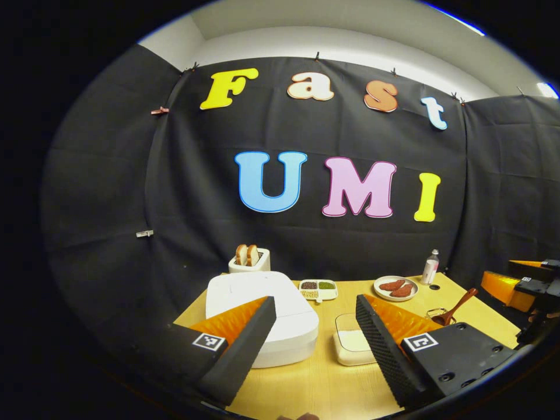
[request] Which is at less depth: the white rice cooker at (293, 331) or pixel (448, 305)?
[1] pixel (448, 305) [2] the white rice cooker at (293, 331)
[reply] [2] the white rice cooker at (293, 331)
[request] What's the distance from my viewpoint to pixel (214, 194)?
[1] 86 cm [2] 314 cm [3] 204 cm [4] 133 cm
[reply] [1] 86 cm
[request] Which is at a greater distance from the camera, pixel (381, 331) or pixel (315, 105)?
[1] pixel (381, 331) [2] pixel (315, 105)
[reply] [2] pixel (315, 105)
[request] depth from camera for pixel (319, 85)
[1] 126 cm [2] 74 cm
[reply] [2] 74 cm
